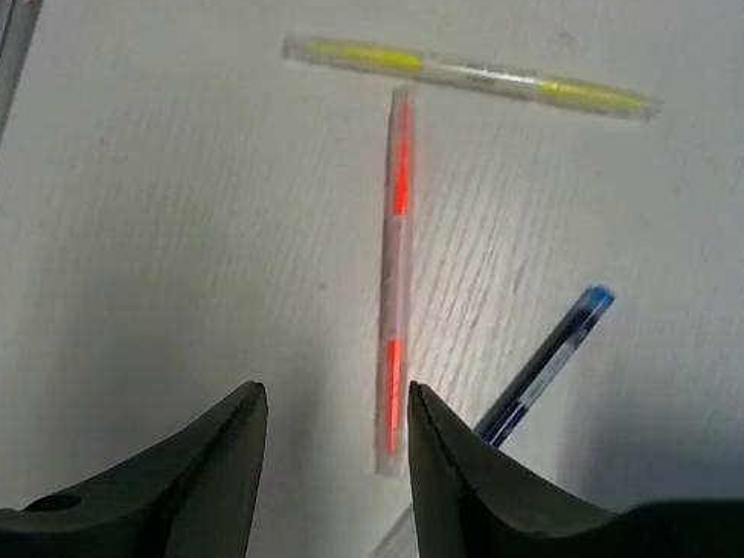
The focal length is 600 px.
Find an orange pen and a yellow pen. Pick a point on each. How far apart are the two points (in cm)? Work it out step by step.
Orange pen: at (395, 284), depth ≈ 23.5 cm
Yellow pen: at (348, 55), depth ≈ 23.5 cm
Gap in the image plane ≈ 9.2 cm
Depth gap = 23.5 − 23.5 = 0.0 cm
Total distance = √(gap in the image plane² + depth gap²) = √(9.2² + 0.0²) = 9.2 cm
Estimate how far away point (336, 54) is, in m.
0.235
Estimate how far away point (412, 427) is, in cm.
13.7
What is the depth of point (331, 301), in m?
0.236
